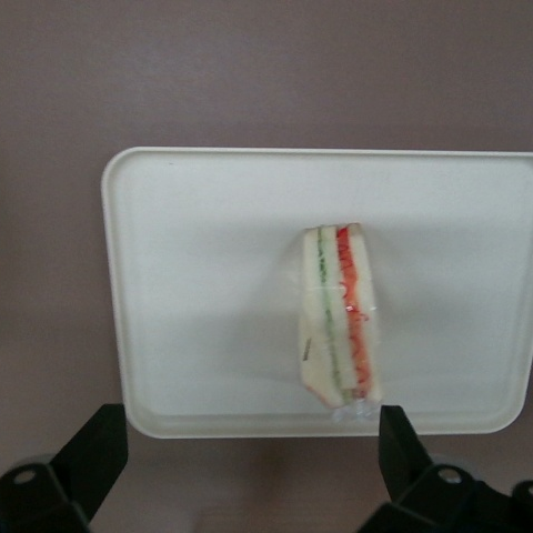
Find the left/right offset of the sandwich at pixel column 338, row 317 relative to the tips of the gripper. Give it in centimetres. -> I'd say 5.0cm to the right.
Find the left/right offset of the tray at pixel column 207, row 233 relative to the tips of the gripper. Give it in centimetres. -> I'd say 5.5cm to the left.
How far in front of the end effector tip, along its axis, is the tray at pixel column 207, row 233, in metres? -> The tray at pixel column 207, row 233: 0.212m.
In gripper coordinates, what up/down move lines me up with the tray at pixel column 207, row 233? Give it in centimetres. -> The gripper should go 5.1cm up.
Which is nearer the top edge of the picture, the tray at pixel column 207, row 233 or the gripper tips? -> The tray at pixel column 207, row 233 is nearer the top of the picture than the gripper tips.
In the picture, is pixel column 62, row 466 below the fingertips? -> Yes.
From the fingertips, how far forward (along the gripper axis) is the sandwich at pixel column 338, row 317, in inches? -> The sandwich at pixel column 338, row 317 is 6.3in ahead.
